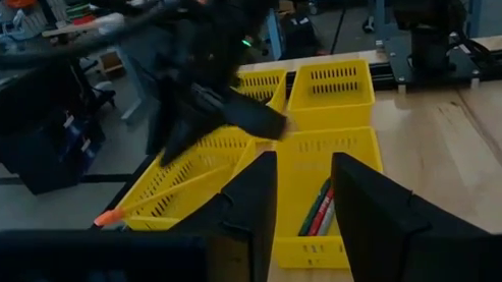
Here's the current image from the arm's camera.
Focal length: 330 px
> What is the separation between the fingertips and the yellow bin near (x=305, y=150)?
From the end effector fingertips to the yellow bin near (x=305, y=150) it is 0.278 m.
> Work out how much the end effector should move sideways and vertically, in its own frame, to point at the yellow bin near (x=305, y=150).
In the gripper's own frame, pointing the fingers straight at the yellow bin near (x=305, y=150) calls for a shift of 0.019 m to the right and 0.117 m down.
